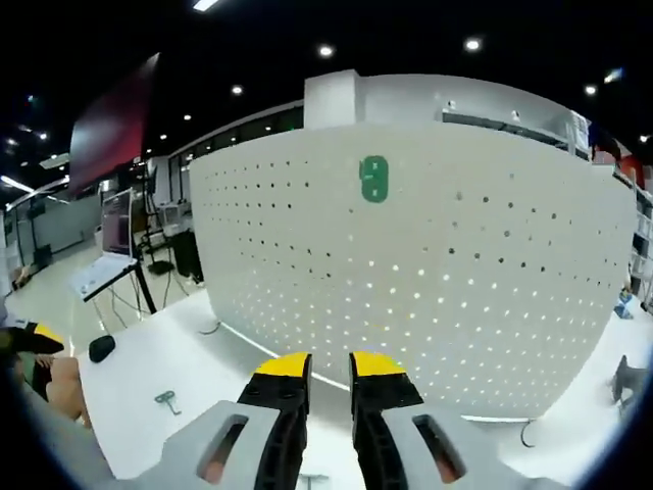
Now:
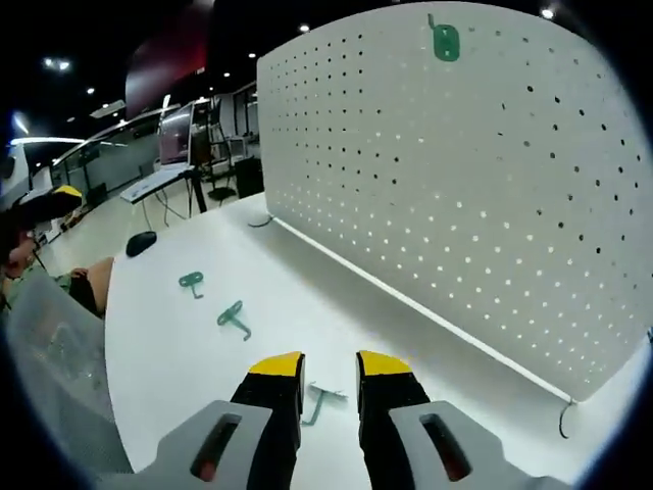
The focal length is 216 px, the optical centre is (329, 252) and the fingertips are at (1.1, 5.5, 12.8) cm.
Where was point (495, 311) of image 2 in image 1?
[438, 379]
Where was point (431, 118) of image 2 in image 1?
[362, 238]
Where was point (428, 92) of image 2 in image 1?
[358, 220]
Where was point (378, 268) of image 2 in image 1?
[325, 356]
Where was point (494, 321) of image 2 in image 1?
[438, 385]
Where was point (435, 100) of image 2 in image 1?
[365, 227]
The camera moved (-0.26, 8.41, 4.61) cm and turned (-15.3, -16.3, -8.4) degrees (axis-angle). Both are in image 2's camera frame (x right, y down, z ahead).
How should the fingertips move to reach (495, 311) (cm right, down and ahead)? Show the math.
Match in image 1: (438, 379)
Lens distortion: too large to triangulate
Depth: about 17.7 cm
Right of the camera: about 17.9 cm
Down from the camera: about 6.4 cm
Offset = (right, down, depth) - fingertips = (17.9, 6.4, 17.7) - (1.1, 5.5, 12.8) = (16.8, 0.9, 4.9) cm
Between the fingers? no
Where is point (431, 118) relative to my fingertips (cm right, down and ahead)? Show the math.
Match in image 1: (362, 238)
Lens distortion: too large to triangulate
Depth: about 15.6 cm
Right of the camera: about 9.4 cm
Down from the camera: about -12.5 cm
Offset = (right, down, depth) - fingertips = (9.4, -12.5, 15.6) - (1.1, 5.5, 12.8) = (8.3, -18.0, 2.8) cm
Between the fingers? no
